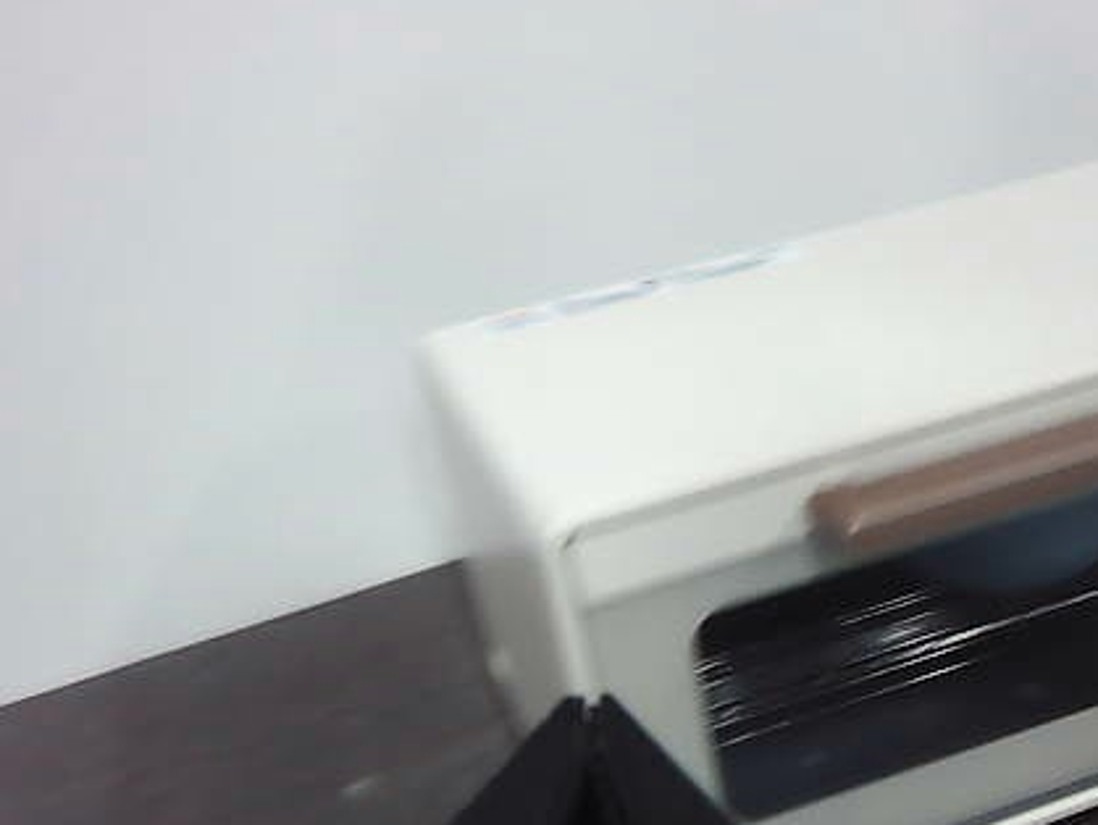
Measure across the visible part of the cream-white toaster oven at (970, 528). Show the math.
True size ≈ 27.9 cm
Opposite edges: (891, 215), (1044, 821)
Size in the image = √((1044 − 891)² + (821 − 215)²) = 625 px
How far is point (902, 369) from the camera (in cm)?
40.9
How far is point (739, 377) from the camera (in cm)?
42.8
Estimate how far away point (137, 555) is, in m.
0.68
